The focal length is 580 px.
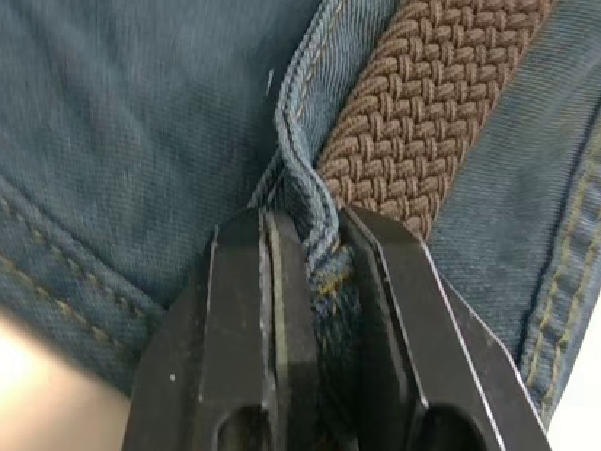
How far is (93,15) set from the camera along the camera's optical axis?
0.319 feet

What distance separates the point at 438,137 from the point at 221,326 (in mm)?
62

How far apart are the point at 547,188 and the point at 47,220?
9.9 centimetres

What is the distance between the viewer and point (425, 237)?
10.5 centimetres

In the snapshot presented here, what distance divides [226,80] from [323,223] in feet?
0.121

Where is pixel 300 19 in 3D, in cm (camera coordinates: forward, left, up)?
(10.8, 0.0, 4.0)

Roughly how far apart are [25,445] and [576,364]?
0.116 meters

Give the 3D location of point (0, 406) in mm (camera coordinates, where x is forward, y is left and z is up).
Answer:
(86, 45, -27)

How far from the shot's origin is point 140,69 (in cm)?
9.8

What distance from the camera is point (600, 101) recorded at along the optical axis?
0.131 metres

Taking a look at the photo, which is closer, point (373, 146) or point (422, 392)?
point (422, 392)

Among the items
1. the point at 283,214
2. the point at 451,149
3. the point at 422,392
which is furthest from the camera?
the point at 451,149

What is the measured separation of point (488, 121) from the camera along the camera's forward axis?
117mm

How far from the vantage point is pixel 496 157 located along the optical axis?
12.0 centimetres

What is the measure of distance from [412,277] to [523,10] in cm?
7.6

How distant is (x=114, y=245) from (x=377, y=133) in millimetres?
49

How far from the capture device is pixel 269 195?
9.3cm

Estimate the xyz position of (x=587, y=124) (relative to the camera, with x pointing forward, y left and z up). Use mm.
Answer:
(129, -64, 23)

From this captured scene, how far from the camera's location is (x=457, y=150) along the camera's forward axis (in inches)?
4.28

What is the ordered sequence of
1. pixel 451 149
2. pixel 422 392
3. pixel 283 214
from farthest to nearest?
pixel 451 149 > pixel 283 214 > pixel 422 392

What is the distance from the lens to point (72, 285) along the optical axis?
0.288 ft

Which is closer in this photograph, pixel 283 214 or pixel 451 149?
pixel 283 214
